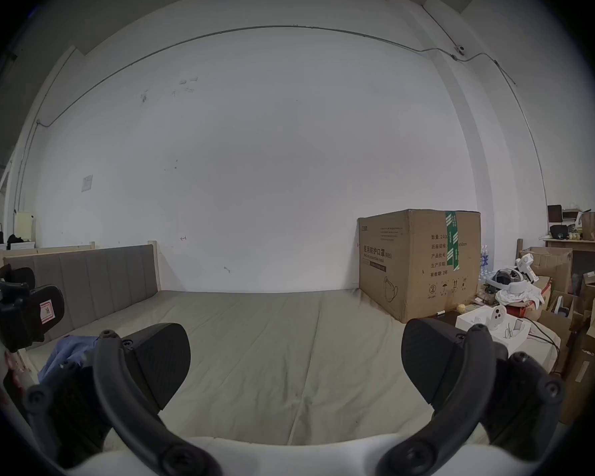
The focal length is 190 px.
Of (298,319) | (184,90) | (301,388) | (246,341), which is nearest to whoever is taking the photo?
(301,388)

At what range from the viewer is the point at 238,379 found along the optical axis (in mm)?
420

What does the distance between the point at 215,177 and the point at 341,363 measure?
4.320 ft

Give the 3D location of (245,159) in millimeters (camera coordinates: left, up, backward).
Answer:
(367, 555, -1244)

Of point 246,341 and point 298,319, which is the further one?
point 298,319

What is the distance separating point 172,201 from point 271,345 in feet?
4.03

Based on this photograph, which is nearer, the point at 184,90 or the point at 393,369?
the point at 393,369

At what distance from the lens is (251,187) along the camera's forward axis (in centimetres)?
125.3

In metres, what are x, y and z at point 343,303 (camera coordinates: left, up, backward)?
(-0.261, -0.369, -1.019)

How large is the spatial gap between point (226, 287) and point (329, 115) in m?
1.50

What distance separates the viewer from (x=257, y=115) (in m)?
1.24

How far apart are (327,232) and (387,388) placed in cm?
103.2

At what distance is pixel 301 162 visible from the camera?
49.89 inches

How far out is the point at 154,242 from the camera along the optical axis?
1.19m

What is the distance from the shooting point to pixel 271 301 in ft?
3.55

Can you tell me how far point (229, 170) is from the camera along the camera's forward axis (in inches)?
48.78

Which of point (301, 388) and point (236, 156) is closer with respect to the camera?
point (301, 388)

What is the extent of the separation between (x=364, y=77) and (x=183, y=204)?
6.224 feet

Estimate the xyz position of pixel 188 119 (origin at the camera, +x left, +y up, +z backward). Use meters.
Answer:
(0.901, 0.981, -1.198)

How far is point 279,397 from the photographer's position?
14.22 inches

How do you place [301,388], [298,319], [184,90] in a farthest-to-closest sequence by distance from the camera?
[184,90]
[298,319]
[301,388]

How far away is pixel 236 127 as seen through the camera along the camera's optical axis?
1.23 meters

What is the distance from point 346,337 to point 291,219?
2.744 feet
